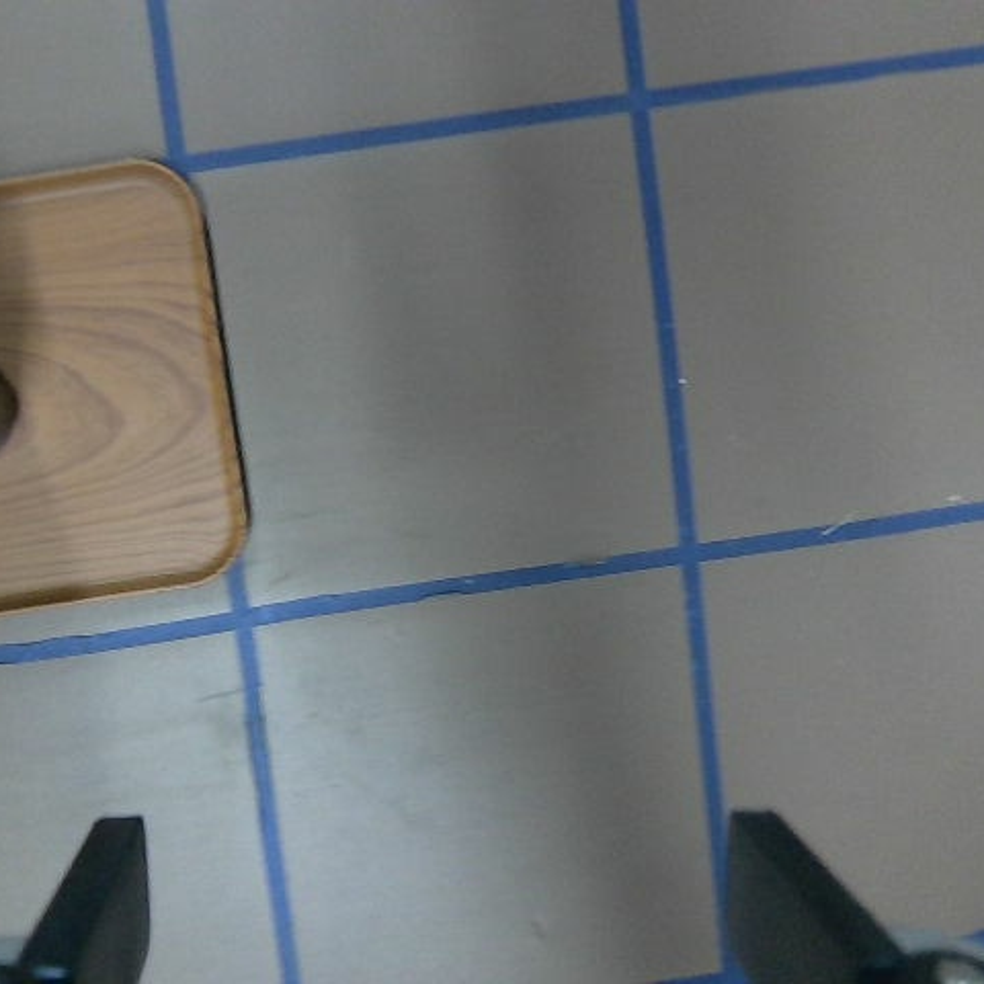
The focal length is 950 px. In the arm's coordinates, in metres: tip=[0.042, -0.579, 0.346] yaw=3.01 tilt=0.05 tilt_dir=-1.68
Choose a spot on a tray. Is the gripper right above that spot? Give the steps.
Tray: at (70, 275)
Going straight down, the gripper lands at: (381, 567)
Gap right in the picture ≈ -0.161 m
Gap up in the picture ≈ 0.156 m
Picture right, in the arm's axes = (cos(yaw), sin(yaw)) = (cos(3.01), sin(3.01)) = (-0.991, 0.131)
Picture up, in the arm's axes = (-sin(yaw), cos(yaw)) = (-0.131, -0.991)
Move = gap right × picture right + gap up × picture up = -0.161 × (-0.991, 0.131) + 0.156 × (-0.131, -0.991) = (0.139, -0.176) m
New position = tip + move = (0.042, -0.579) + (0.139, -0.176) = (0.181, -0.755) m
Length of the move = √(0.139² + (-0.176)²) = 0.224 m
Lined up (within 0.02 m)? 0.224 ≥ 0.02, so no
